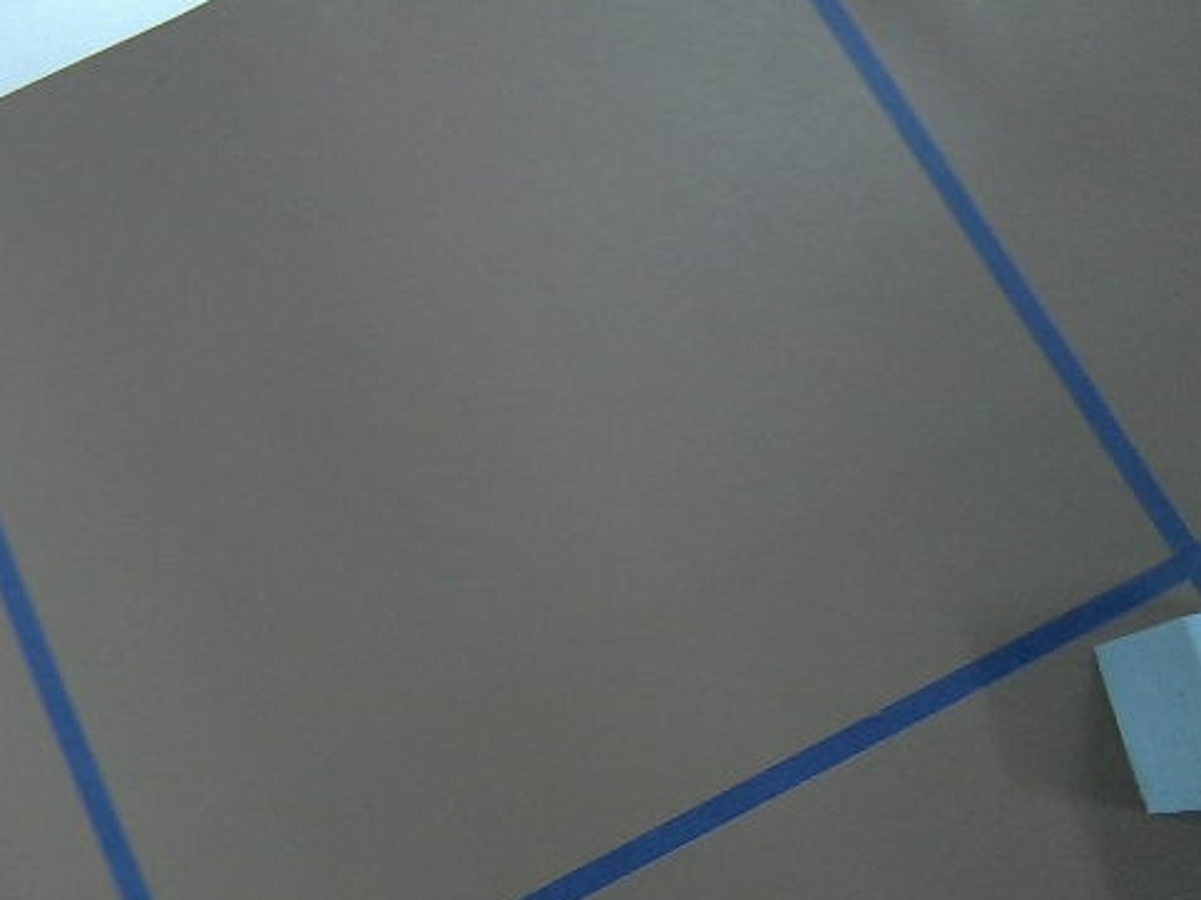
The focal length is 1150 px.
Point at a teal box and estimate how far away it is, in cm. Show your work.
Position in the image: (1179, 677)
Endpoints: (1174, 622), (1187, 808)
Size in pixels = sqrt((1187 - 1174)^2 + (808 - 622)^2) = 186 px
Real size: about 6.6 cm
Distance = focal length * real size / size in pixels = 1150 * 6.6 / 186 = 40.8 cm
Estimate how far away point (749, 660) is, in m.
0.432
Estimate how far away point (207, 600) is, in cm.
44.6
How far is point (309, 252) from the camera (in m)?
0.476
